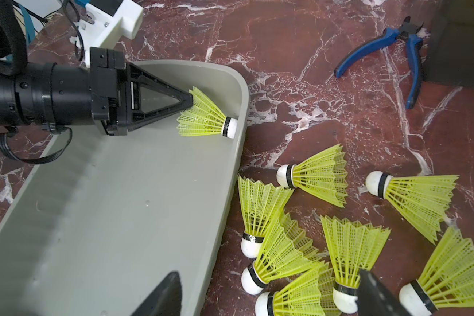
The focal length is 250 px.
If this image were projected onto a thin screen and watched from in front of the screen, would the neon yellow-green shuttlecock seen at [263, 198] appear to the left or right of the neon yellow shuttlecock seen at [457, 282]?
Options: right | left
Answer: left
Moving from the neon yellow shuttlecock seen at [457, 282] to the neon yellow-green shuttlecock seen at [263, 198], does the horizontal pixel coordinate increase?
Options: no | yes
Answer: no
